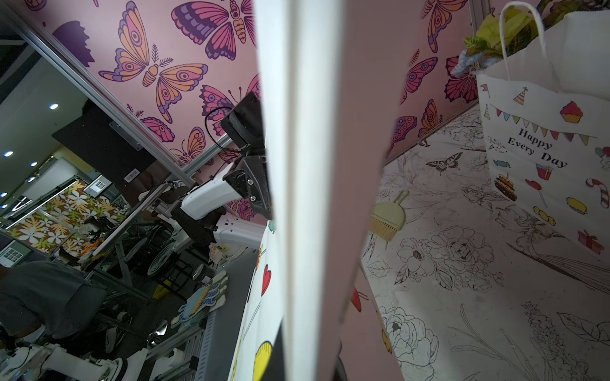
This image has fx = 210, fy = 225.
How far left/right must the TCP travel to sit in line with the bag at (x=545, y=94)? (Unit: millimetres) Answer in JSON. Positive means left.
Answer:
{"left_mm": -310}
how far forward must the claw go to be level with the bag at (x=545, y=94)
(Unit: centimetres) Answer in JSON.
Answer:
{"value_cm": 23.2}
